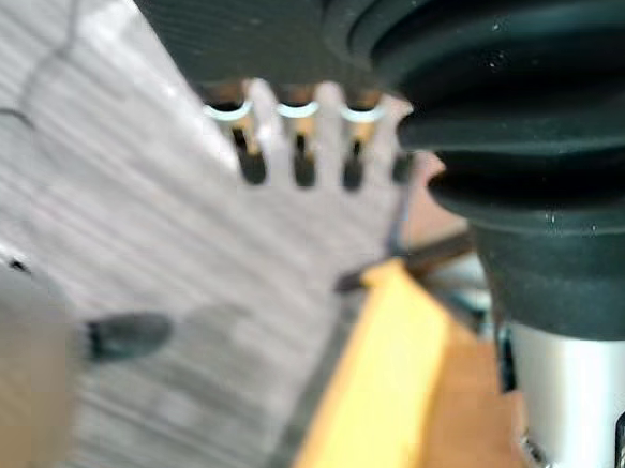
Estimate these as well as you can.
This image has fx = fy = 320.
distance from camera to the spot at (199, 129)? approx. 0.639 m
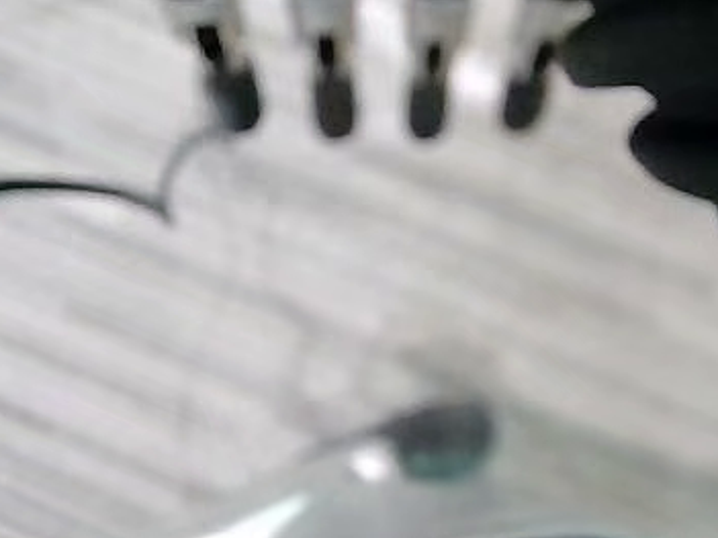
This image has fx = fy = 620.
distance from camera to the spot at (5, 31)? approx. 0.591 m
